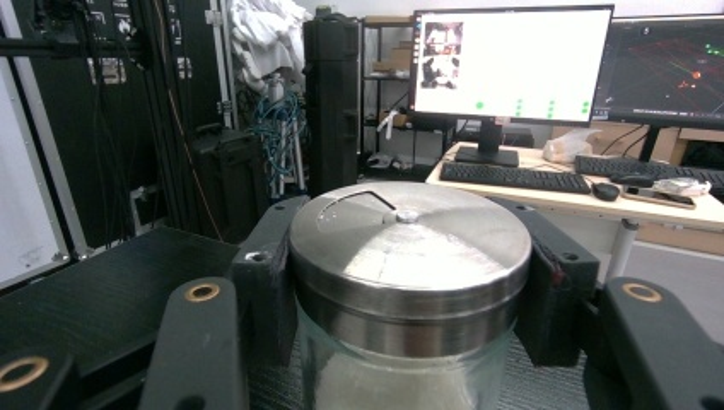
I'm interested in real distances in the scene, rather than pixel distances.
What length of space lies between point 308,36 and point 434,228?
2385 mm

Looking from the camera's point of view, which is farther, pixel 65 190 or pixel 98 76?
pixel 65 190

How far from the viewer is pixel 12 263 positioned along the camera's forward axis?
1.51 meters

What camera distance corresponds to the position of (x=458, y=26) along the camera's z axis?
1.24 metres

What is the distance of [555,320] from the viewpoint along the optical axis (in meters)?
0.07

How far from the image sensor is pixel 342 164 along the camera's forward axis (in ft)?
7.89

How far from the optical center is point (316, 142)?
2364 mm

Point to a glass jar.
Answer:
(402, 359)

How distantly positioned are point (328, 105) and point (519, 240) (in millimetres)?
2290

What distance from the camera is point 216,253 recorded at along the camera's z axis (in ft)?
0.87

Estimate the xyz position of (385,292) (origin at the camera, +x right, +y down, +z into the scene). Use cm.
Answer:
(0.4, 1.5, 6.4)

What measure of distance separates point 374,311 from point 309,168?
8.060 feet

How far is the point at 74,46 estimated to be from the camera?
91.3cm

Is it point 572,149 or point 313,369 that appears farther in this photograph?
point 572,149

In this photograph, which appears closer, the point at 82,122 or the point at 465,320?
the point at 465,320

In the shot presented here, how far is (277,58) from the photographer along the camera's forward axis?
2.56 metres

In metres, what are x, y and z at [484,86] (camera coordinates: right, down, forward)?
(0.416, -0.400, 1.260)

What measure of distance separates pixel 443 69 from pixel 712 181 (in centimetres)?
89.3
